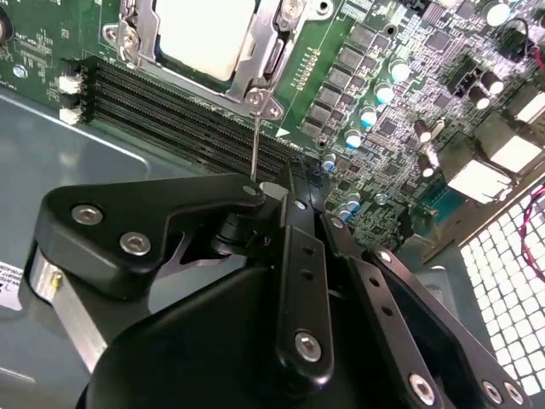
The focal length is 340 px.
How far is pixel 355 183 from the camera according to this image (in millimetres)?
205

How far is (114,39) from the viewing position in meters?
0.176

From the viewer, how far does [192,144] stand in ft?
0.679

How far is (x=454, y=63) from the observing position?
155 millimetres

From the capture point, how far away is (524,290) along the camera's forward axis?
13.2cm

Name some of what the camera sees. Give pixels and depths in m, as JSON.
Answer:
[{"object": "thin locking lever", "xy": [255, 137], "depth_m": 0.191}, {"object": "cpu cover", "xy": [271, 51], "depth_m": 0.162}, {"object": "silvery cpu", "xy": [203, 33], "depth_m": 0.159}]

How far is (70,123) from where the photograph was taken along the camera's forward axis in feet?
0.633

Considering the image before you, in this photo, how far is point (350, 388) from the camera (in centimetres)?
6.6

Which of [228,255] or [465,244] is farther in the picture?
[465,244]

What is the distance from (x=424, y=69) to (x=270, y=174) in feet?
0.329

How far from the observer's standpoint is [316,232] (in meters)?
0.122

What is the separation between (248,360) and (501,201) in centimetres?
15.4

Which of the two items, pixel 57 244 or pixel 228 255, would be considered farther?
pixel 228 255

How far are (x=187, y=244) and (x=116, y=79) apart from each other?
0.134 m

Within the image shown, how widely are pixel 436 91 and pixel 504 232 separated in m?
0.074

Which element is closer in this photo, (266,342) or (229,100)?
(266,342)

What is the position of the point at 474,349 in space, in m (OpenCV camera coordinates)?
(0.054, 0.039, 0.088)

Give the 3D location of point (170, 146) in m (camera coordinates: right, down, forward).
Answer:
(-0.062, -0.035, 0.210)
